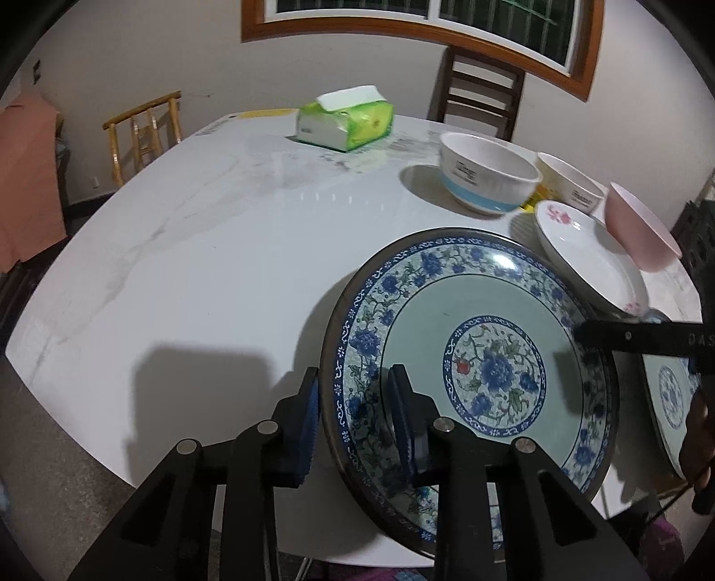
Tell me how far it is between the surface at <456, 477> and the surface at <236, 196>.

30 centimeters

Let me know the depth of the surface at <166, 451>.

11 centimeters

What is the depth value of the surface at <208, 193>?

27 centimeters

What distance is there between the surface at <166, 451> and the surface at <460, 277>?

21 centimeters

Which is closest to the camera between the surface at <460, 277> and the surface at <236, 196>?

the surface at <460, 277>

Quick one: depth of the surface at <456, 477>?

6 centimeters

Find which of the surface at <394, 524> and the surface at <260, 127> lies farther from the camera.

the surface at <260, 127>

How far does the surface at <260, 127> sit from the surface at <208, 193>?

27 centimeters

